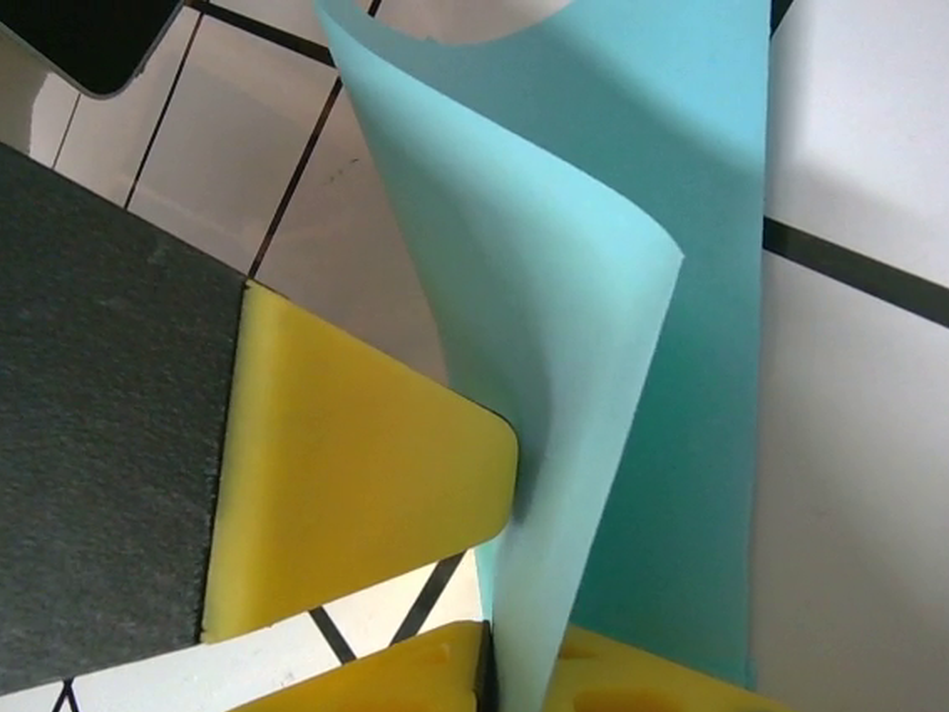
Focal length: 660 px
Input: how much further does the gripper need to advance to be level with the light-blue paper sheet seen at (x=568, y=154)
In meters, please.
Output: 0.050 meters
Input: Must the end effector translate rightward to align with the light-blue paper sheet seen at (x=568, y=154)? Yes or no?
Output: yes
